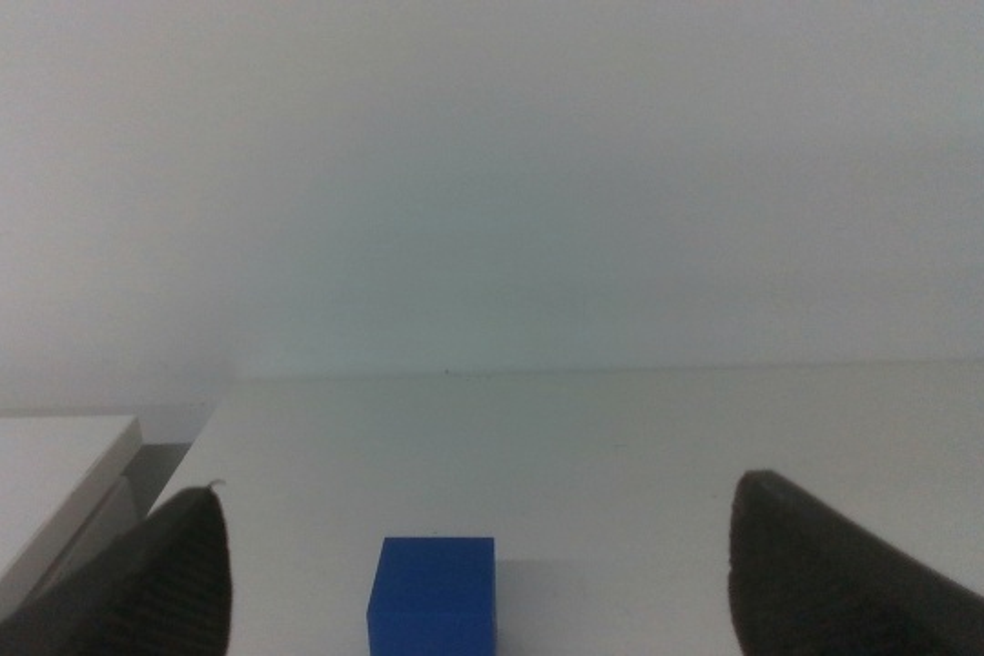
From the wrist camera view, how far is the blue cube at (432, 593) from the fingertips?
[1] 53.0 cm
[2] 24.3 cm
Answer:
2
